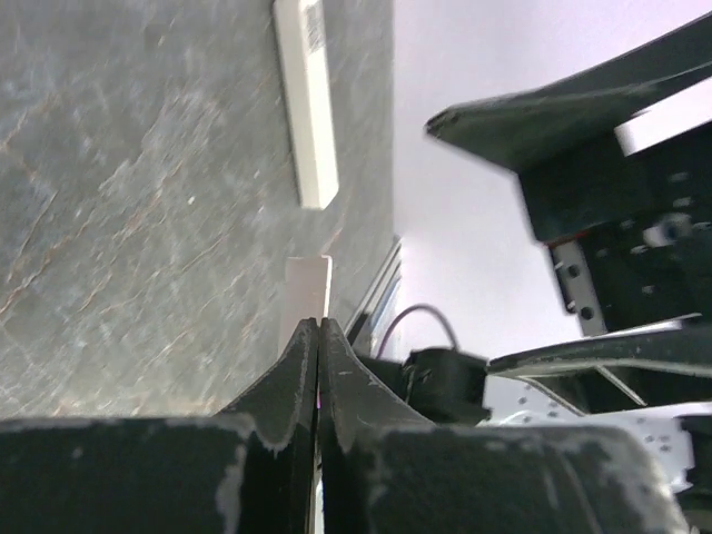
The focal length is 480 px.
distance from camera to the spot at pixel (111, 340) = 201 mm
distance from camera to the pale stick located at (307, 106) = 335 mm
distance from camera to the spot at pixel (86, 329) = 186 mm
distance from camera to the spot at pixel (525, 172) = 237 mm
distance from camera to the spot at pixel (555, 144) = 216 mm
distance from camera to the spot at pixel (312, 352) = 112 mm
camera range to the spot at pixel (168, 363) = 241 mm
